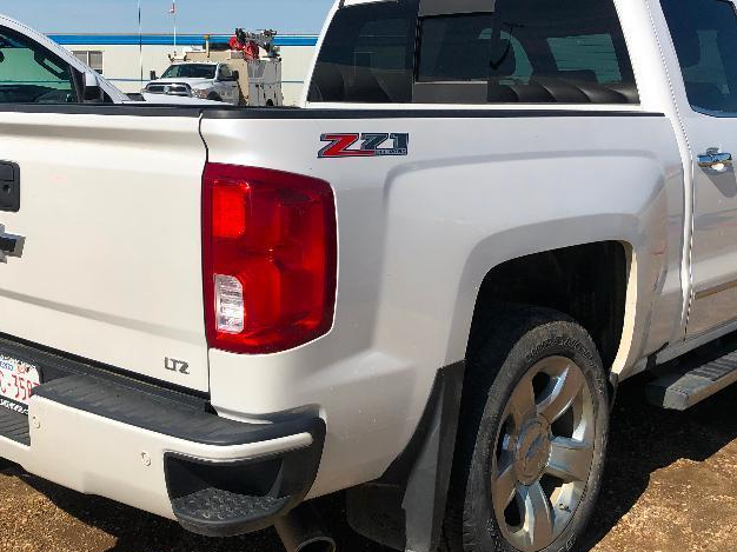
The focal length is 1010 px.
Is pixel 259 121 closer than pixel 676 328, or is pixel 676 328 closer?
pixel 259 121

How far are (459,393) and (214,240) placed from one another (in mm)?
852

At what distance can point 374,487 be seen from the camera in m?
2.79

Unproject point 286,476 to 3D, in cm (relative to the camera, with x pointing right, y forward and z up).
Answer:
(-19, 239, -47)

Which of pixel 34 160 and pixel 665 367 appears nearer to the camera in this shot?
pixel 34 160

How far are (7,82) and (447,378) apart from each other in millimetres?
4580

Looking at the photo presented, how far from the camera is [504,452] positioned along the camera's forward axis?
3.08 meters

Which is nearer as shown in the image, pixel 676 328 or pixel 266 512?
pixel 266 512

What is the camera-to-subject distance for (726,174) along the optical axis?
3930mm

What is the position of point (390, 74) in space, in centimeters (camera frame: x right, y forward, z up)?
(10, 473, 95)

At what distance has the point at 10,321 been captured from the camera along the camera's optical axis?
291 centimetres

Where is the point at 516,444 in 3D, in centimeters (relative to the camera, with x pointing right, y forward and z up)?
(45, 311, -51)

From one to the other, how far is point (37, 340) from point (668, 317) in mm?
2213

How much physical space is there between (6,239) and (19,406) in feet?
1.59

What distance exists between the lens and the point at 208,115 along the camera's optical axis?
2309 millimetres

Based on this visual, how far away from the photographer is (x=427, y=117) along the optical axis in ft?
8.65

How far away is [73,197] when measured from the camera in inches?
103

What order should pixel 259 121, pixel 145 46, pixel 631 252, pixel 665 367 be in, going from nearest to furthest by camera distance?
pixel 259 121 → pixel 631 252 → pixel 665 367 → pixel 145 46

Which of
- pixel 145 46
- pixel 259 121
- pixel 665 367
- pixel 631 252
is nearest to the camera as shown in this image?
pixel 259 121

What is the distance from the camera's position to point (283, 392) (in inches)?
93.0

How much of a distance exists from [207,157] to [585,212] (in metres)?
1.33

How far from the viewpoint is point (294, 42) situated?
46.4m

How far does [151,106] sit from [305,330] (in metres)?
0.83
